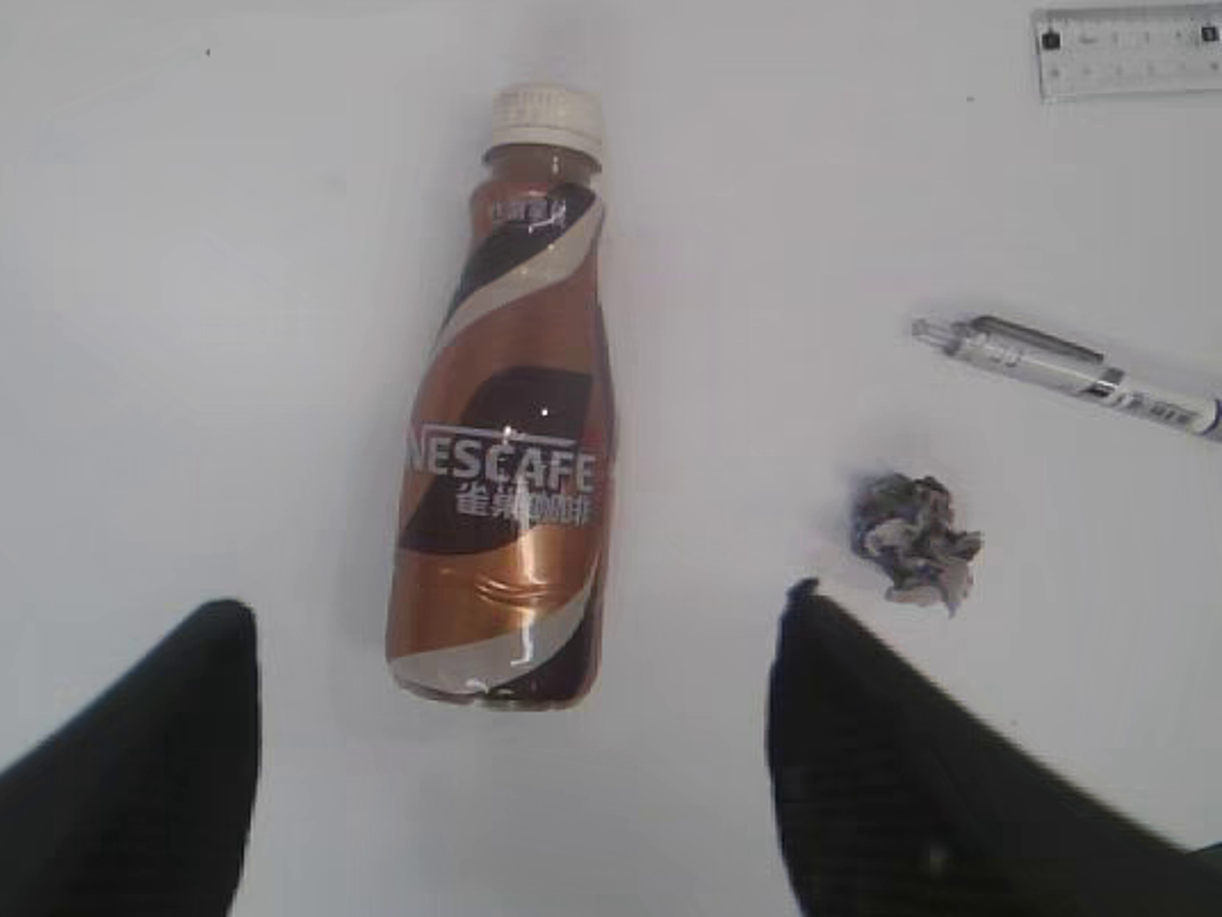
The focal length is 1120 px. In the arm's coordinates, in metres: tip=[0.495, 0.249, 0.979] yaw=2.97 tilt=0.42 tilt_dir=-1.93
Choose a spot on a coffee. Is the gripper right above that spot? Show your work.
Coffee: at (511, 443)
Going straight down, the gripper lands at: (452, 537)
Error right in the picture ≈ 0.014 m
Error up in the picture ≈ 0.023 m
Picture right, in the arm's axes = (cos(yaw), sin(yaw)) = (cos(2.97), sin(2.97)) = (-0.985, 0.171)
Picture up, in the arm's axes = (-sin(yaw), cos(yaw)) = (-0.171, -0.985)
Move = error right × picture right + error up × picture up = 0.014 × (-0.985, 0.171) + 0.023 × (-0.171, -0.985) = (-0.018, -0.020) m
New position = tip + move = (0.495, 0.249) + (-0.018, -0.020) = (0.477, 0.229) m
Length of the move = √((-0.018)² + (-0.020)²) = 0.027 m
Lined up (within 0.02 m)? 0.027 ≥ 0.02, so no
